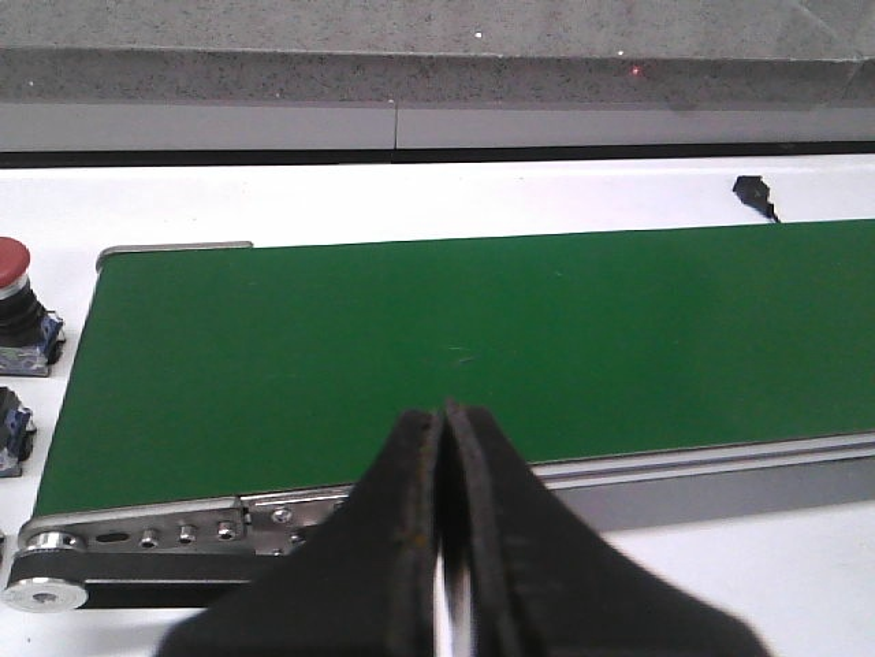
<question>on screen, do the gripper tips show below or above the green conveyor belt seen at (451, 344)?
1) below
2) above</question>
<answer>1</answer>
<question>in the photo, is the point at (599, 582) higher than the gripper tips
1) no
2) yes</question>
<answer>1</answer>
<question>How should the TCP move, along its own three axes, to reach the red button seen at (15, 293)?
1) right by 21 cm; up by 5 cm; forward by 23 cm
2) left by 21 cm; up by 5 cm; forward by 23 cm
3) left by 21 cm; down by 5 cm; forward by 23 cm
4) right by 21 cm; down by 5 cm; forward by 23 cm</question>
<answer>3</answer>
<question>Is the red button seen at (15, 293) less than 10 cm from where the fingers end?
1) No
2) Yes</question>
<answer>1</answer>
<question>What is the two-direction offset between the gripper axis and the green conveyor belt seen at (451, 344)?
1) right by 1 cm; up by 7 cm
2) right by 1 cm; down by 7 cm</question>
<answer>2</answer>
